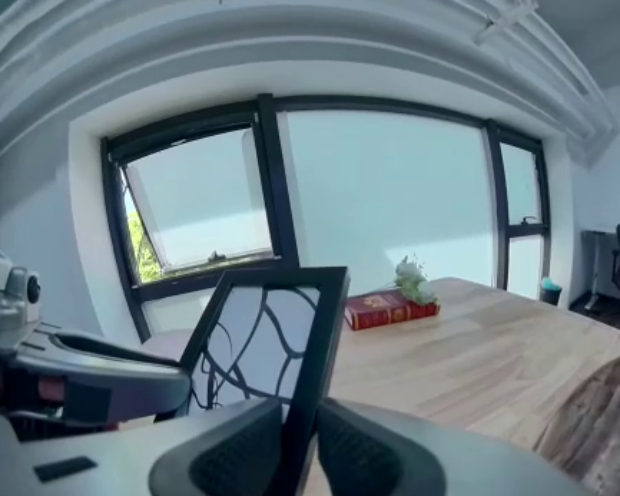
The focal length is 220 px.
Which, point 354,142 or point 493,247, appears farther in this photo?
point 493,247

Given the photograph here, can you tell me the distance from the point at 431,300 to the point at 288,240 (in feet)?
2.356

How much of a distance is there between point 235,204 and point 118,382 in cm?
130.8

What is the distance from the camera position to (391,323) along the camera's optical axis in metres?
0.563

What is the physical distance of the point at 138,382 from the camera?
6.8cm

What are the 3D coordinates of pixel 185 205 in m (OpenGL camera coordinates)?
(-0.742, 0.278, -1.202)

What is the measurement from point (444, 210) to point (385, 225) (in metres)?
0.486

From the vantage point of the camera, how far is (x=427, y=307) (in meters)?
0.564

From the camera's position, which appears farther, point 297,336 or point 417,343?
point 417,343

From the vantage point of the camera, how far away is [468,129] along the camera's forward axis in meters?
1.417

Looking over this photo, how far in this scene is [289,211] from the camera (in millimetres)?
1083

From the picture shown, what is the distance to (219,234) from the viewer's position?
130.6cm

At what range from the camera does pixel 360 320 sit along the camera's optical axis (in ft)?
1.830

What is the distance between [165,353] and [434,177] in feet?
5.681

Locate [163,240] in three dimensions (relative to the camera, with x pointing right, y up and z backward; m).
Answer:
(-0.925, 0.081, -1.224)

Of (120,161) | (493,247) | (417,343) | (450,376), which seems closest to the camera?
(450,376)

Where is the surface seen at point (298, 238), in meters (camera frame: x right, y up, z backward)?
(-0.063, 0.052, -1.202)

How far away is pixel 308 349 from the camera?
114mm

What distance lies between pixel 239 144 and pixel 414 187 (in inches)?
42.42

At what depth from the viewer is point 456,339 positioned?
43.0 centimetres

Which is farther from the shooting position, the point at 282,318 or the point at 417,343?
the point at 417,343

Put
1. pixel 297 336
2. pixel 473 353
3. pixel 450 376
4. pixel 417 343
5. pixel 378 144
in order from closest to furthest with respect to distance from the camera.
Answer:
pixel 297 336, pixel 450 376, pixel 473 353, pixel 417 343, pixel 378 144

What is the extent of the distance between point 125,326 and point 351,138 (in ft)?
5.281
